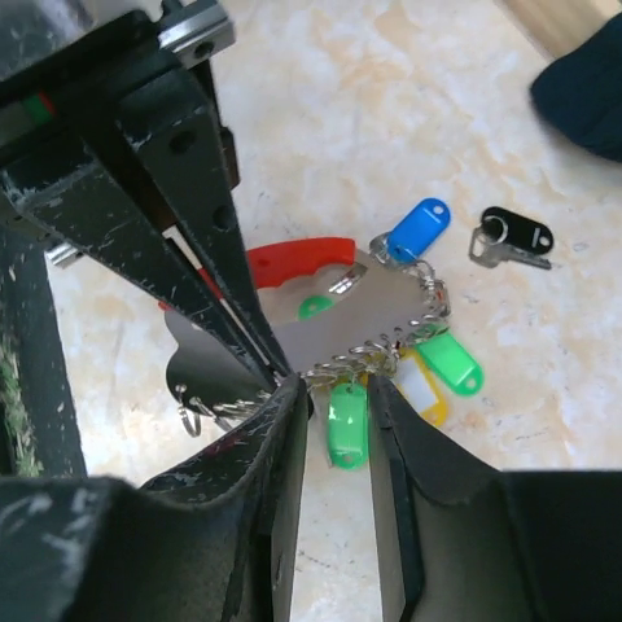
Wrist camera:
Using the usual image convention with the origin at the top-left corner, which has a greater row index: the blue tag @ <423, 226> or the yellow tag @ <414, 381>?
the yellow tag
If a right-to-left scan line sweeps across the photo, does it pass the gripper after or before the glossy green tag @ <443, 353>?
after
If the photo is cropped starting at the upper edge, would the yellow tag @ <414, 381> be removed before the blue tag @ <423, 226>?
no
